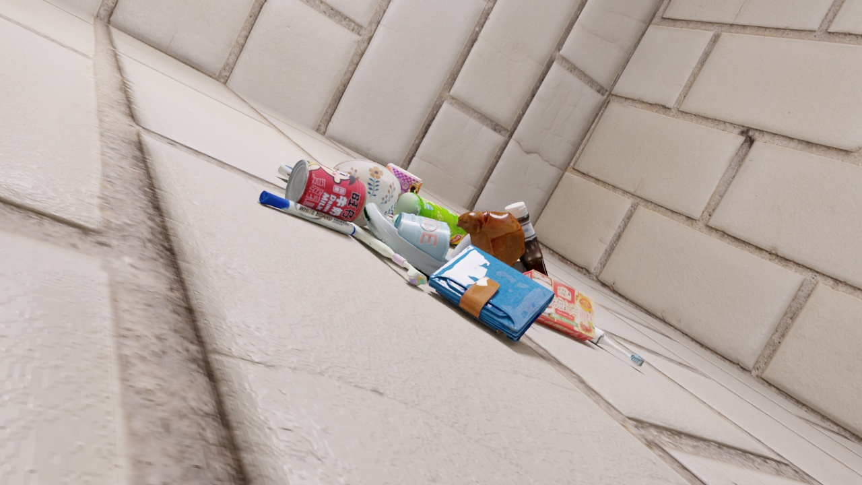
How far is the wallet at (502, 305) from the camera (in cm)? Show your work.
Edges: (445, 263), (537, 318)
Real span across the view ≈ 13.3 cm
Span in pixels = √((537 − 445)² + (318 − 263)²) = 107 px
Focal length ≈ 620 px
Distance from the camera = focal length × real span ÷ span in pixels = 620 × 13.3 ÷ 107 = 77.1 cm
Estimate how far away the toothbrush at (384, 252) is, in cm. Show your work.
Edges: (354, 227), (423, 284)
Real span across the view ≈ 11.8 cm
Span in pixels = √((423 − 354)² + (284 − 227)²) = 89 px
Distance from the camera = focal length × real span ÷ span in pixels = 620 × 11.8 ÷ 89 = 82.2 cm
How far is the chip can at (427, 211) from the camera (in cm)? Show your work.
Edges: (398, 198), (465, 235)
Real span across the view ≈ 16.2 cm
Span in pixels = √((465 − 398)² + (235 − 198)²) = 77 px
Distance from the camera = focal length × real span ÷ span in pixels = 620 × 16.2 ÷ 77 = 130.4 cm
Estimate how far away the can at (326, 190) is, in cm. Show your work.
Edges: (288, 176), (364, 204)
Real span across the view ≈ 10.9 cm
Span in pixels = √((364 − 288)² + (204 − 176)²) = 81 px
Distance from the camera = focal length × real span ÷ span in pixels = 620 × 10.9 ÷ 81 = 83.4 cm
